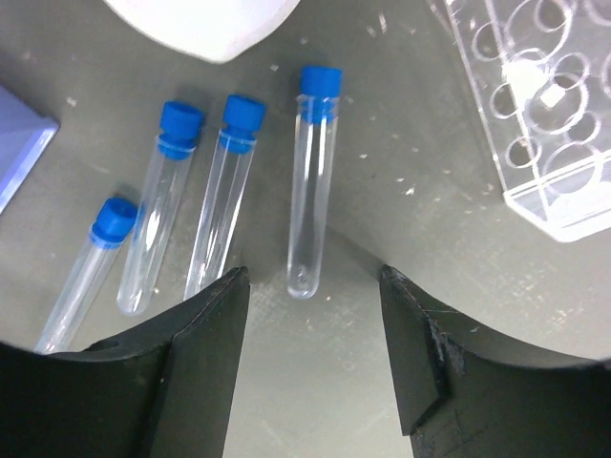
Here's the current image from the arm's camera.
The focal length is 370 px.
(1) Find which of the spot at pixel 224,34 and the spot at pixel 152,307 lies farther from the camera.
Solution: the spot at pixel 152,307
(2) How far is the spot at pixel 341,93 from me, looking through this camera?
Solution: 0.126 m
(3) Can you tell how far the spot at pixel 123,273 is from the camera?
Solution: 0.156 m
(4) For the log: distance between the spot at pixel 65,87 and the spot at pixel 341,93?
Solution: 0.096 m
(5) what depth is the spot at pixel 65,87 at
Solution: 0.128 m
